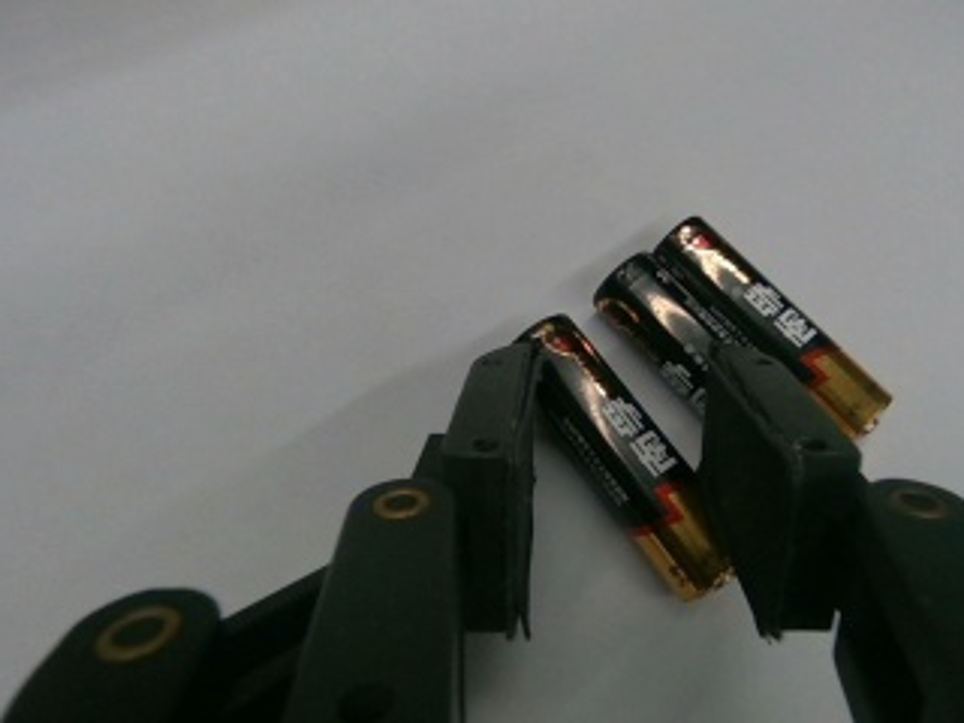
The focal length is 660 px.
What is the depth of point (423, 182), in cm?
13.4
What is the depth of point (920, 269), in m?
0.14
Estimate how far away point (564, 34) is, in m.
0.16
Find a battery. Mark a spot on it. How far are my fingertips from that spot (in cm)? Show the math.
Where the fingertips would meet: at (610, 405), depth ≈ 11.4 cm
Battery: at (637, 468), depth ≈ 10.9 cm
Ahead = object depth − fingertip depth = 10.9 − 11.4 = -0.5 cm
Right of the fingertips ≈ 0.4 cm
Down from the fingertips ≈ 1.0 cm
Total distance = √(ahead² + right² + down²) = √((-0.5)² + 0.4² + 1.0²) = 1.2 cm
